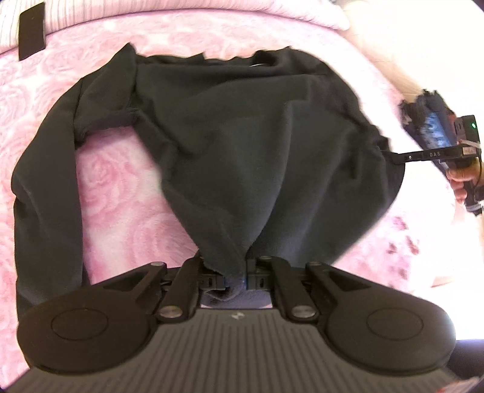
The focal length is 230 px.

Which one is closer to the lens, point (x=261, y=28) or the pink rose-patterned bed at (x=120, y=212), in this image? The pink rose-patterned bed at (x=120, y=212).
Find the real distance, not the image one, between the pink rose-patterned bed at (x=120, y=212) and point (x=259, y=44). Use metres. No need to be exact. ~0.48 metres.
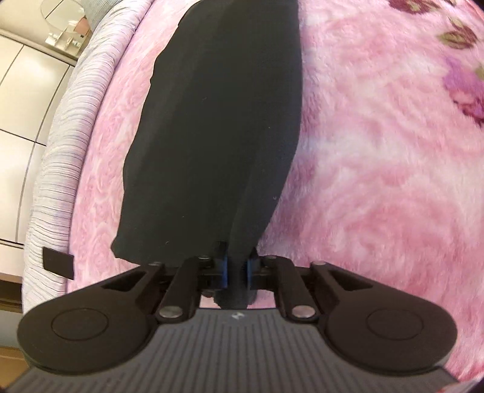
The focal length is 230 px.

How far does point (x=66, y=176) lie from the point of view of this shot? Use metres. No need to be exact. ~0.49 metres.
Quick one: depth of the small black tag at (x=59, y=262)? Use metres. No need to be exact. ~0.45 metres.
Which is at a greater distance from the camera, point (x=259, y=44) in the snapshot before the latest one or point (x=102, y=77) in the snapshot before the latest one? Point (x=259, y=44) in the snapshot before the latest one.
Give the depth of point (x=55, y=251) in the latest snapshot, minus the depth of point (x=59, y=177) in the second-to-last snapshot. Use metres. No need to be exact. 0.28 metres.
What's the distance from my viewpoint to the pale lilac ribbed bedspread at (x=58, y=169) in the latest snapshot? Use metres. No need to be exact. ~0.48 metres.
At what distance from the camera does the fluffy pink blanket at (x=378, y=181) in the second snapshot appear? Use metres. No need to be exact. ~0.11 metres.
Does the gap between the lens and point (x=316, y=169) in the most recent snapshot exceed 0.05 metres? Yes.
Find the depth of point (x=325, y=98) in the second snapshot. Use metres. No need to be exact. ~0.13 metres.
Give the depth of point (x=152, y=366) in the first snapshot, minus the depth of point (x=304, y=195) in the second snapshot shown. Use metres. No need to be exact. -0.09 metres.
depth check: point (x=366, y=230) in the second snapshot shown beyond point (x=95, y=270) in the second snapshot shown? No.
